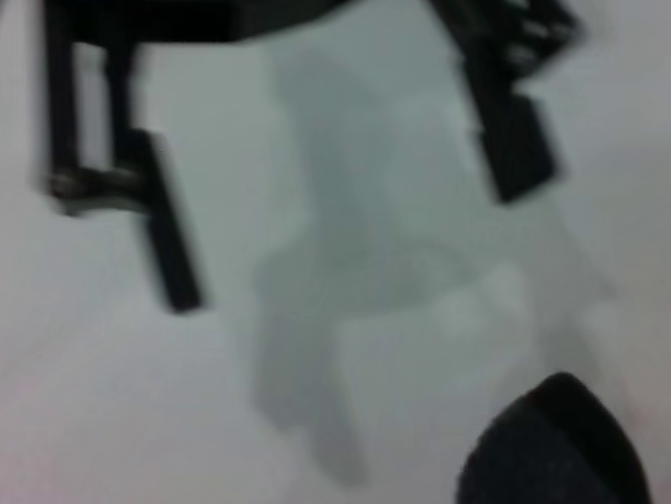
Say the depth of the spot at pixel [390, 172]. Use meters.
0.308 meters
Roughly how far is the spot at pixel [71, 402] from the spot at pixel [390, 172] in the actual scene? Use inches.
5.1 inches
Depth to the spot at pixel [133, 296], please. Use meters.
0.288 meters
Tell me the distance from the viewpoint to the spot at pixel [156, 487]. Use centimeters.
25.4 centimeters
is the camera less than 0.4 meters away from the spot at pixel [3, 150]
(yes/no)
Yes
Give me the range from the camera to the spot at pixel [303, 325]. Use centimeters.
27.8 centimeters
